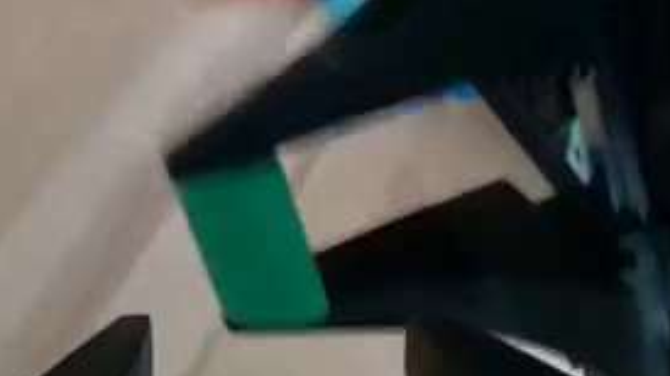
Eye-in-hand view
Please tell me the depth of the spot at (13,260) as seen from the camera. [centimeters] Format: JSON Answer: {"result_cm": 25.7}
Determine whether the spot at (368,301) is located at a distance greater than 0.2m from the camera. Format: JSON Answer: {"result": false}
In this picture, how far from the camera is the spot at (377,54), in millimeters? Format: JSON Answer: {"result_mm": 141}
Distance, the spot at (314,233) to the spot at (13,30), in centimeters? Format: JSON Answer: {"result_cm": 17.0}
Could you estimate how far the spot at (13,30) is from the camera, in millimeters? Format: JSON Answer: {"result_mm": 294}
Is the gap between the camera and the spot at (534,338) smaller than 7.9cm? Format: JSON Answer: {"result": false}
